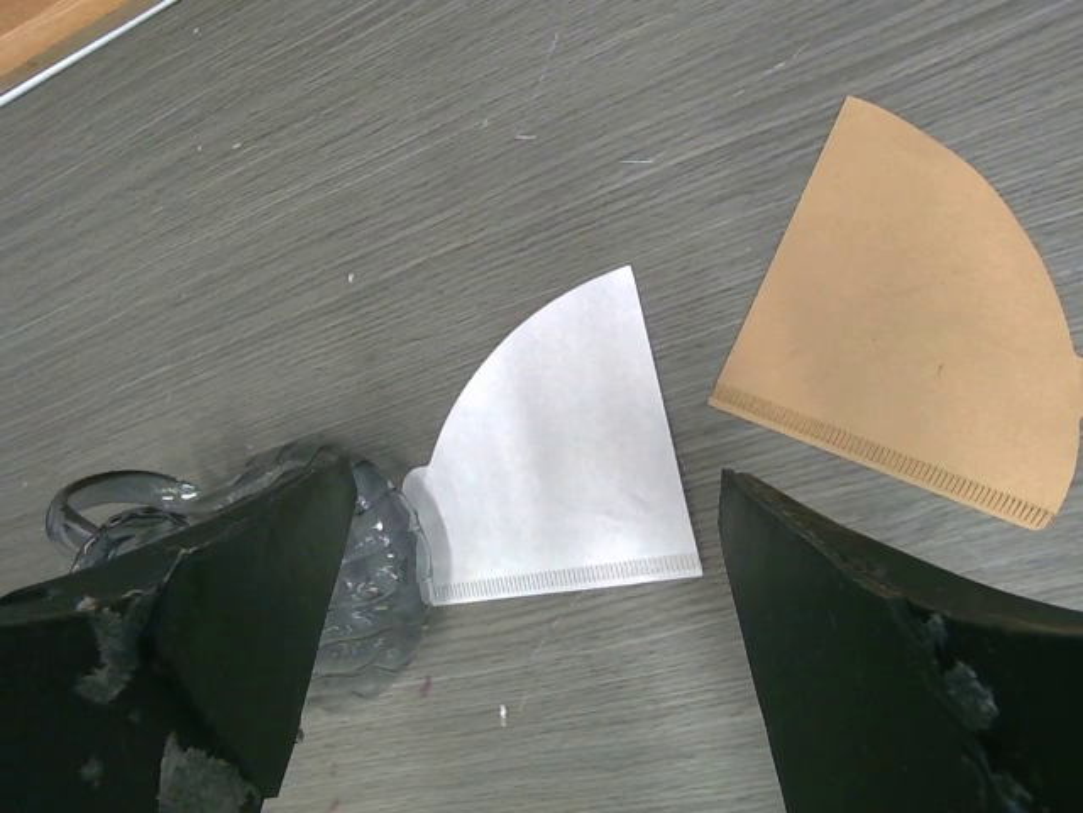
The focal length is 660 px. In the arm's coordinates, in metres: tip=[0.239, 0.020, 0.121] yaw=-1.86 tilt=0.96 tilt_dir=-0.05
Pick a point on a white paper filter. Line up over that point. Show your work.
White paper filter: pixel (550, 492)
Where the gripper would land: (629, 467)
Error right in the image ≈ -0.031 m
Error up in the image ≈ -0.010 m
Image right, in the arm's axes = (cos(yaw), sin(yaw)) = (cos(-1.86), sin(-1.86)) = (-0.285, -0.958)
Image up, in the arm's axes = (-sin(yaw), cos(yaw)) = (0.958, -0.285)
Move = error right × image right + error up × image up = -0.031 × (-0.285, -0.958) + (-0.010) × (0.958, -0.285) = (-0.001, 0.033) m
Goal = tip + move = (0.239, 0.020) + (-0.001, 0.033) = (0.238, 0.053) m
Length of the move = √((-0.001)² + 0.033²) = 0.033 m
Lined up already (within 0.02 m)? 0.033 ≥ 0.02, so no
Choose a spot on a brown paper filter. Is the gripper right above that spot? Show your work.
Brown paper filter: pixel (904, 346)
Where the gripper would land: (629, 467)
Error right in the image ≈ 0.095 m
Error up in the image ≈ 0.043 m
Image right, in the arm's axes = (cos(yaw), sin(yaw)) = (cos(-1.86), sin(-1.86)) = (-0.285, -0.958)
Image up, in the arm's axes = (-sin(yaw), cos(yaw)) = (0.958, -0.285)
Move = error right × image right + error up × image up = 0.095 × (-0.285, -0.958) + 0.043 × (0.958, -0.285) = (0.014, -0.103) m
Goal = tip + move = (0.239, 0.020) + (0.014, -0.103) = (0.253, -0.083) m
Length of the move = √(0.014² + (-0.103)²) = 0.104 m
Lined up (within 0.02 m)? 0.104 ≥ 0.02, so no
